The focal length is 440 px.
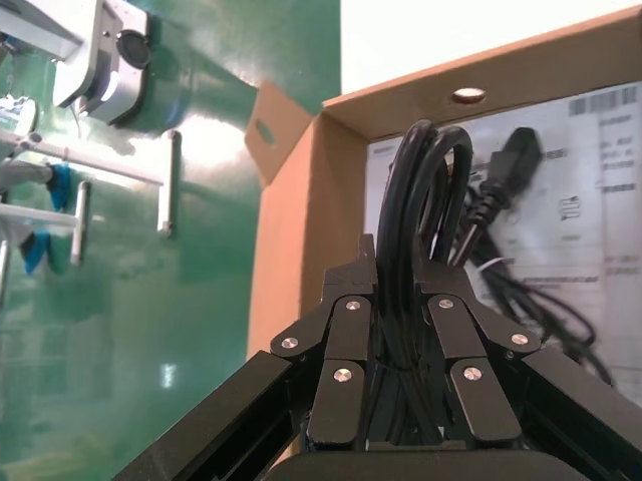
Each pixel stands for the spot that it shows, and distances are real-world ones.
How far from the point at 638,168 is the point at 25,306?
3274mm

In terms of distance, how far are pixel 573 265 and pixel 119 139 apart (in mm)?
2519

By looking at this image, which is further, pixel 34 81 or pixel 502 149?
pixel 34 81

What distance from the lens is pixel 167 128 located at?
2.118m

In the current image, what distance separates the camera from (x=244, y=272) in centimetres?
161.8

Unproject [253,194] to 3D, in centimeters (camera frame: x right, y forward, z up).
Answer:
(-24.7, 166.3, 17.0)

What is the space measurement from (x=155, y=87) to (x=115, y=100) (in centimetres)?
21.6

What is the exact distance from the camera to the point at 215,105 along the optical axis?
6.281ft

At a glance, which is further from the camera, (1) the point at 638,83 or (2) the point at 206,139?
(2) the point at 206,139

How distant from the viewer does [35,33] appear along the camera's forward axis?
2185 millimetres

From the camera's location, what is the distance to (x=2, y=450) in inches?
103.32

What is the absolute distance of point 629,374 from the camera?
0.607 feet

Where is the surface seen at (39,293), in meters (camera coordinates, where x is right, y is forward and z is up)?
(-1.638, 2.707, -0.310)

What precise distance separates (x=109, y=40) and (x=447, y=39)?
2.438 metres

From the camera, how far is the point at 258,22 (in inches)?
72.29

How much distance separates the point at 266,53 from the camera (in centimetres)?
177.0

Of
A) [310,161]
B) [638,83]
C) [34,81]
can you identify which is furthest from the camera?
[34,81]
